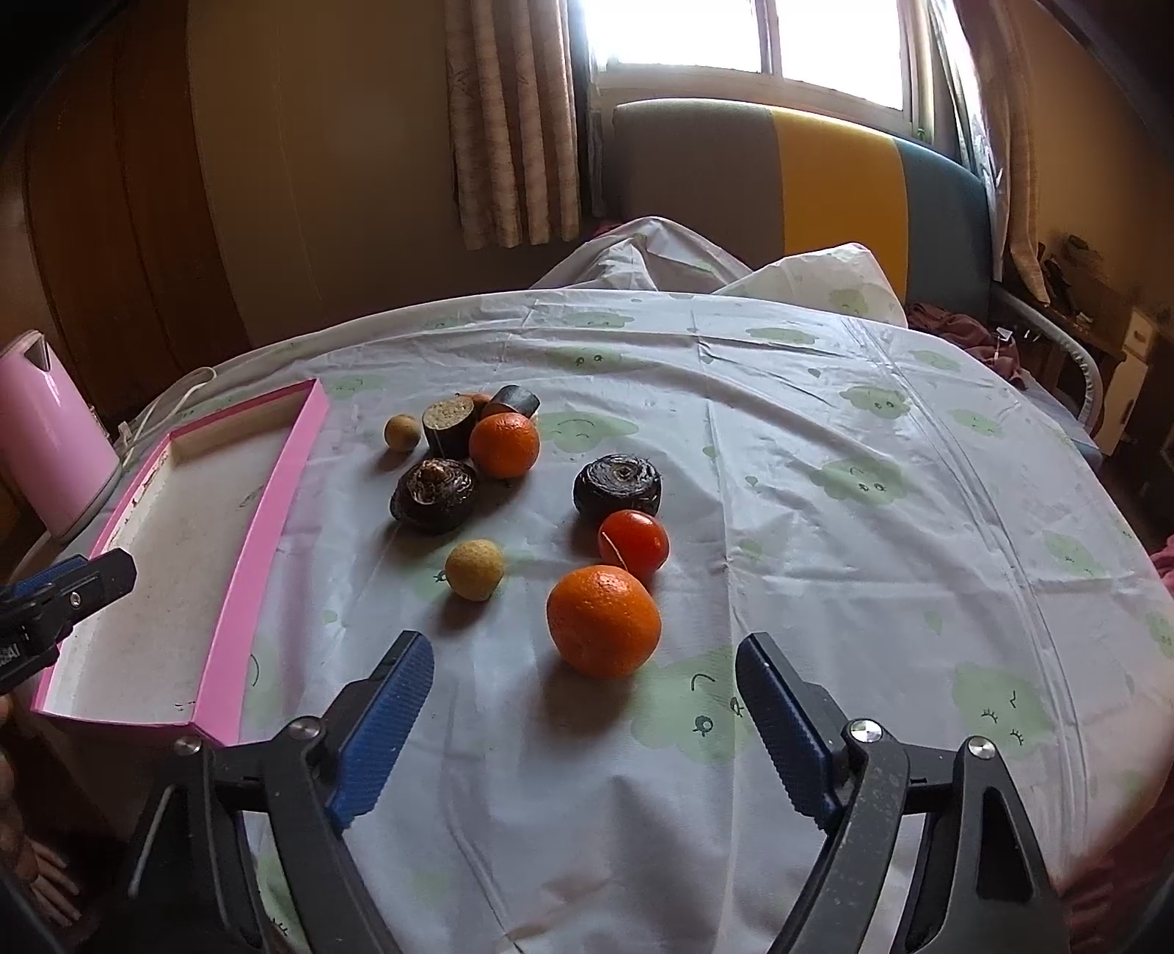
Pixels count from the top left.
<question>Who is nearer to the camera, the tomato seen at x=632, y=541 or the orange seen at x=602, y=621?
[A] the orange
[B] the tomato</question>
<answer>A</answer>
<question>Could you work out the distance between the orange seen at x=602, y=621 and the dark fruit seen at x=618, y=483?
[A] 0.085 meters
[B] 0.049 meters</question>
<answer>A</answer>
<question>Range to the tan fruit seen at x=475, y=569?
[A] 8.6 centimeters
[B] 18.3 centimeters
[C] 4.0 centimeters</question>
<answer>B</answer>
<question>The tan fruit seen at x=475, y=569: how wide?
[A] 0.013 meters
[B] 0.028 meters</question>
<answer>B</answer>
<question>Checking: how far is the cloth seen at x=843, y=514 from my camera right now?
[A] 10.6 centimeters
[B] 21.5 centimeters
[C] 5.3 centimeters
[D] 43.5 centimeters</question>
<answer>B</answer>
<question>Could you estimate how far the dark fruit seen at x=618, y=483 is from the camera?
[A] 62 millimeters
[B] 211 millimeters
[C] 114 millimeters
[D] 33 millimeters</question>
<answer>B</answer>
